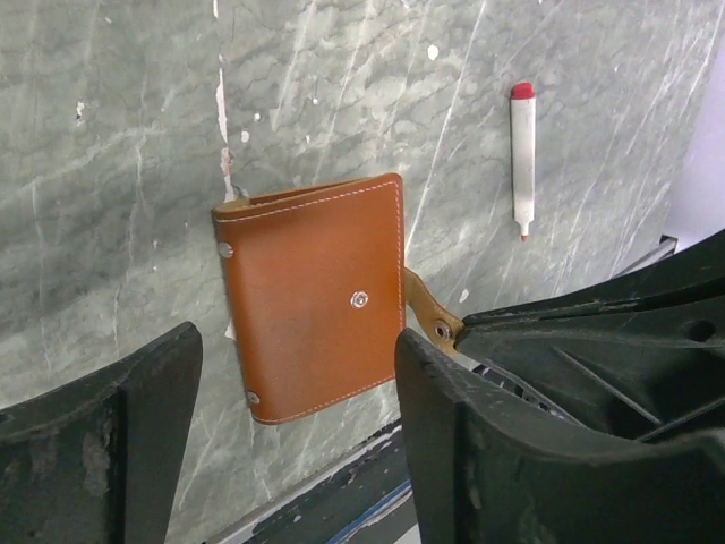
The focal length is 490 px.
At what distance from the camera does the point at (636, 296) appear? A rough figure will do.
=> 188 millimetres from the camera.
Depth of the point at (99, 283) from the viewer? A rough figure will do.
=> Close to 160 millimetres.
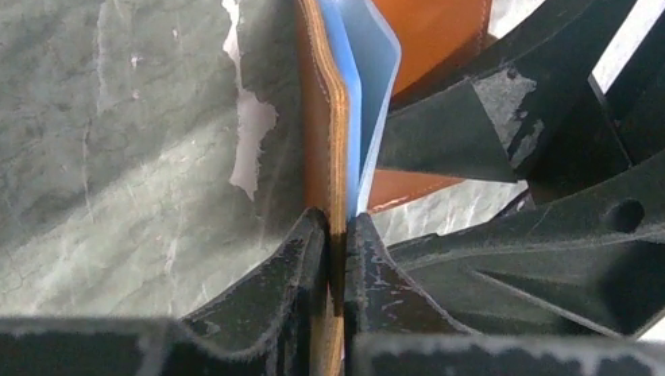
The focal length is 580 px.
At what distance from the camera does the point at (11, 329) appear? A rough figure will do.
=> 36 millimetres from the camera.
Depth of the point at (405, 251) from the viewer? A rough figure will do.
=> Close to 161 millimetres.
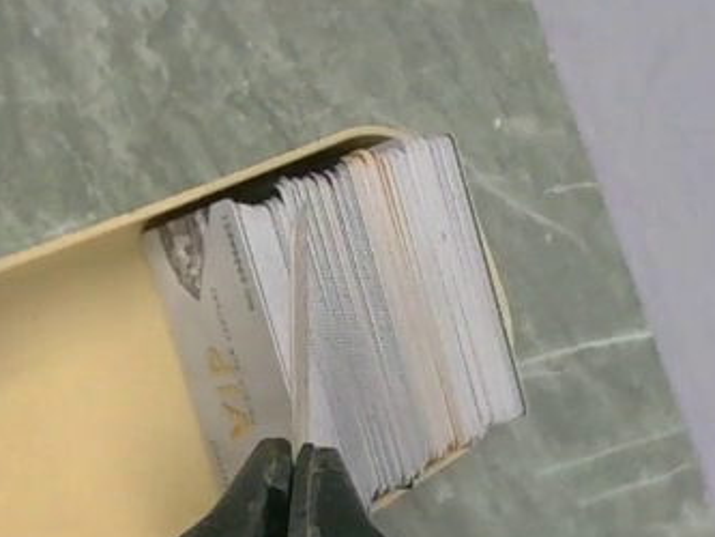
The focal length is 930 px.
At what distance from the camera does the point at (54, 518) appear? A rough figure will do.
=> 246 millimetres from the camera.
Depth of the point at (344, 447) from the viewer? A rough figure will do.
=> Close to 237 millimetres.
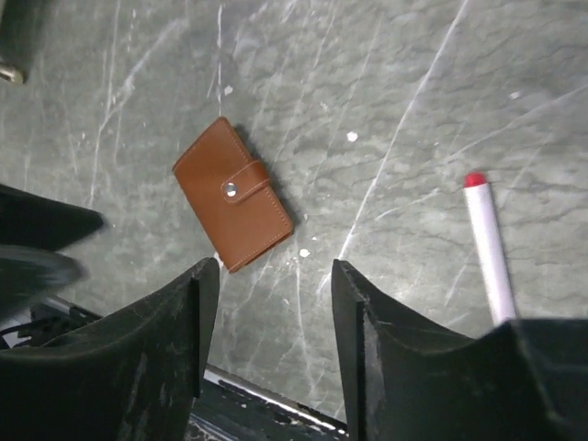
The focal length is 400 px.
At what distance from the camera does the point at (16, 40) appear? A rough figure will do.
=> 457 millimetres from the camera.
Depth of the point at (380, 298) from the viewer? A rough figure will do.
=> Close to 102 millimetres.
